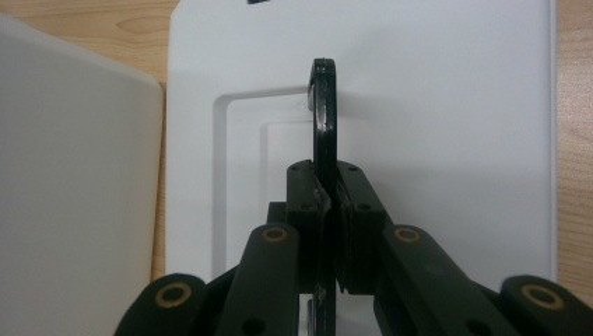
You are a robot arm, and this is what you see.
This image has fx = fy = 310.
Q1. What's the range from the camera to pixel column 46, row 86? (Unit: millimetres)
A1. About 131 mm.

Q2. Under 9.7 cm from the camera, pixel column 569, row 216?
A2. No.

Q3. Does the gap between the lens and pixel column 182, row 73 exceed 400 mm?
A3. No.

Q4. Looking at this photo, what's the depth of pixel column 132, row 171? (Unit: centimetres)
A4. About 17.7 cm.

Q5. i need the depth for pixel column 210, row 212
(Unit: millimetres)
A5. About 165 mm.

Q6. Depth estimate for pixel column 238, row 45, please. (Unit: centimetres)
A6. About 15.8 cm.

